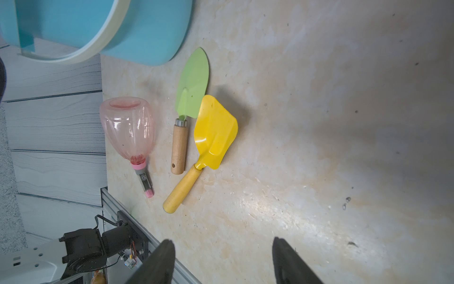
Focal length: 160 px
**Question:** Is the pixel column number of the light-blue bucket @ <136, 31> higher than that of the image's centre column?
**Answer:** no

**Question:** Suppose the image is cut down the middle and the two halves trade places. Would the part of the light-blue bucket @ <136, 31> then sit in the right-hand half?
**Answer:** yes

**Question:** Which of the gripper's sides, left or right, faces the pink translucent spray bottle @ <125, 113> from the wrist camera's view?
**Answer:** left

